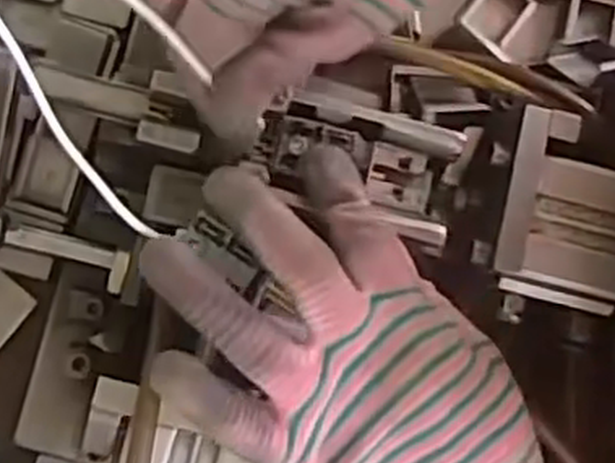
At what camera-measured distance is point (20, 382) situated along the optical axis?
424mm

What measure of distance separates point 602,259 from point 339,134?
123 millimetres

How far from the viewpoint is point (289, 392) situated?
0.311m

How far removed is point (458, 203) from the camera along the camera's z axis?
408 millimetres

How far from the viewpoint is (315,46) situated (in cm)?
28.7

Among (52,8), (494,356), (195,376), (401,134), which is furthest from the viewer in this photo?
(52,8)

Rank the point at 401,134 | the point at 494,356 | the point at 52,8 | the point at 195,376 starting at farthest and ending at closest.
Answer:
the point at 52,8
the point at 401,134
the point at 494,356
the point at 195,376

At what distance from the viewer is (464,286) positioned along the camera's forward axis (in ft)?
1.376

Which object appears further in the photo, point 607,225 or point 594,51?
point 594,51

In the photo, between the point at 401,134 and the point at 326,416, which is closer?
the point at 326,416

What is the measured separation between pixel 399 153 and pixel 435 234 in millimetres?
36

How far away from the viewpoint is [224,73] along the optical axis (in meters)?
0.294

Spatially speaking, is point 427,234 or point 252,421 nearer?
point 252,421

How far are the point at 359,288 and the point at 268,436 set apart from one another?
5.8cm

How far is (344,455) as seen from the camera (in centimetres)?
32.6

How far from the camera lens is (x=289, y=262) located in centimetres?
30.6

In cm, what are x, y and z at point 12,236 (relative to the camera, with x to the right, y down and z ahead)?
(-12.5, 0.2, 38.7)

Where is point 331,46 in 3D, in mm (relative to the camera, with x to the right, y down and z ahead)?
(8, -58, 287)

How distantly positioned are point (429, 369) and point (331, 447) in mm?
42

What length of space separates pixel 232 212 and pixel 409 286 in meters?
0.066

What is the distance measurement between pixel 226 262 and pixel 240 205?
2.3 cm

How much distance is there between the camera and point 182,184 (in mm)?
408

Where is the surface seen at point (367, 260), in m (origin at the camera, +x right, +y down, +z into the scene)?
(0.021, 0.010, 0.335)
